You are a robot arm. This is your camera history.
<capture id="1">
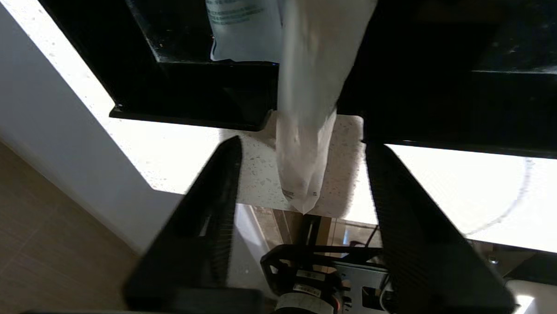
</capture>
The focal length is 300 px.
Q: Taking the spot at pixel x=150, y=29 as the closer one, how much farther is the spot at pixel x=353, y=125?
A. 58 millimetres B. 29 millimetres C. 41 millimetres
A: B
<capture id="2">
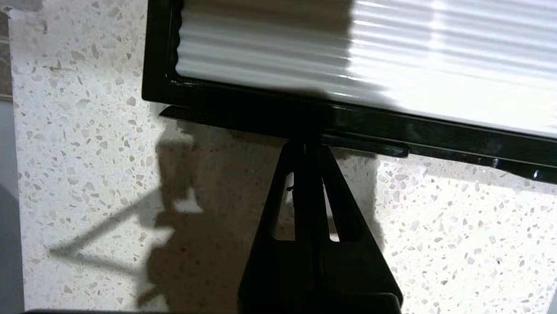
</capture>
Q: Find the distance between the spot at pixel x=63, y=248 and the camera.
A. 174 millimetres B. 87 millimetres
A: A
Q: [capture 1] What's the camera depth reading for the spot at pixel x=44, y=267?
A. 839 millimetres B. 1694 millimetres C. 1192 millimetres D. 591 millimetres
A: C
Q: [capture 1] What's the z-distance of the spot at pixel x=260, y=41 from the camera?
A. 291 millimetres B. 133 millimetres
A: B
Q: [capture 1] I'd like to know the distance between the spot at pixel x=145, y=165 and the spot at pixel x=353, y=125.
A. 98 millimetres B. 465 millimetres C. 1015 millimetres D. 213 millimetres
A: D
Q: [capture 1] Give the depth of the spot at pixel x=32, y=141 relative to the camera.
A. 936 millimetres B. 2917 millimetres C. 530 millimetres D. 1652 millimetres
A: A
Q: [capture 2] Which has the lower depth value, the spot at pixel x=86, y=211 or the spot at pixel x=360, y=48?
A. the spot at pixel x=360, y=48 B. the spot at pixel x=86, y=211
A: A
